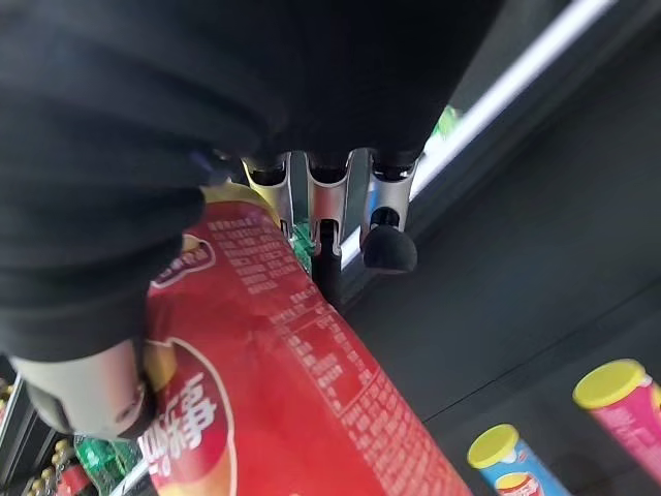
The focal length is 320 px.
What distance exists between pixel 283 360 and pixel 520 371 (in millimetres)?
563

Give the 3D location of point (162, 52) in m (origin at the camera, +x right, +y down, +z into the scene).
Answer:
(-0.019, -0.026, 0.040)

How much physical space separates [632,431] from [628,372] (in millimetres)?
58

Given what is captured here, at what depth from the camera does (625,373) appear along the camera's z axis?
1.047 feet

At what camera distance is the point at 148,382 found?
0.269 ft

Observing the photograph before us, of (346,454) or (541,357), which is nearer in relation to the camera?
(346,454)

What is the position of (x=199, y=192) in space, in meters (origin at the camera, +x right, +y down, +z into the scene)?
(-0.022, -0.014, 0.062)

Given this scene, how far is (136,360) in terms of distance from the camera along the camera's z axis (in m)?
0.071

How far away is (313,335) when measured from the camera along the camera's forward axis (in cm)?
9.5

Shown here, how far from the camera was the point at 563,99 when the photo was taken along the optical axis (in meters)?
0.266

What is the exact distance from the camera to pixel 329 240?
0.145m

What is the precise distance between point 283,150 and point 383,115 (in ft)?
0.080

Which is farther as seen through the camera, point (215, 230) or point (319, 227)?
point (319, 227)

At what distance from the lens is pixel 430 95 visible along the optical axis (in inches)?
2.64

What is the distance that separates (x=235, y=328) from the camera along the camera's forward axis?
8.8 centimetres

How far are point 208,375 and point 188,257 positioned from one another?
0.035 metres

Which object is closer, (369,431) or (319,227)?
(369,431)
